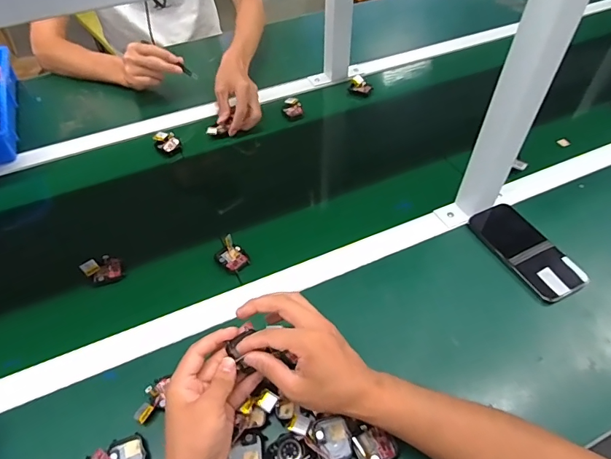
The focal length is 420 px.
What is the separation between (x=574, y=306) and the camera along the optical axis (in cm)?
52.4

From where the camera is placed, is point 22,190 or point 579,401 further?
point 22,190

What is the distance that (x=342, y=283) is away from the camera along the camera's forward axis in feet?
1.836

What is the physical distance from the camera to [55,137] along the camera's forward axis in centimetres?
77.2

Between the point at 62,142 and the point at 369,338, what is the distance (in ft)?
2.061

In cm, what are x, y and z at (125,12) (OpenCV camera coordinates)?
(-40.5, -48.9, 95.6)

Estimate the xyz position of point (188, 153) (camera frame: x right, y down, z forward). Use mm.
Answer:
(-206, -134, 746)

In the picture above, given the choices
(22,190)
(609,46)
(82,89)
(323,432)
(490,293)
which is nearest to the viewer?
(323,432)

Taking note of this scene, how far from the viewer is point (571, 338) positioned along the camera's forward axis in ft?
1.628

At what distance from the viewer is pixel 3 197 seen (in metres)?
0.689

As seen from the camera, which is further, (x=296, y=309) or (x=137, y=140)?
(x=137, y=140)

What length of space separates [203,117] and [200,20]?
40.0 cm

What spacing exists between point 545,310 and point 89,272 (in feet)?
1.919

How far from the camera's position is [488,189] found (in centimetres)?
59.7

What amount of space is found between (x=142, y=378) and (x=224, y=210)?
30.56 inches

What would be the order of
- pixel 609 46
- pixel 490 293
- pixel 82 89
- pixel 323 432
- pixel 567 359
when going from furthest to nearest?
pixel 609 46 → pixel 82 89 → pixel 490 293 → pixel 567 359 → pixel 323 432

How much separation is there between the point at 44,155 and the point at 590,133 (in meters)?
0.993

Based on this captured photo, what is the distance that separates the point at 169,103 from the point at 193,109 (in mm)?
109

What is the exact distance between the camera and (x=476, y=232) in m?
0.608

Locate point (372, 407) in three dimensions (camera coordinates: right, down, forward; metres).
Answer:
(0.061, 0.162, 0.384)

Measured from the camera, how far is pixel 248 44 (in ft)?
2.806

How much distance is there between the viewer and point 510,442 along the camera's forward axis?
0.371 m

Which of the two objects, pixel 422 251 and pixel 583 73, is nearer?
pixel 422 251
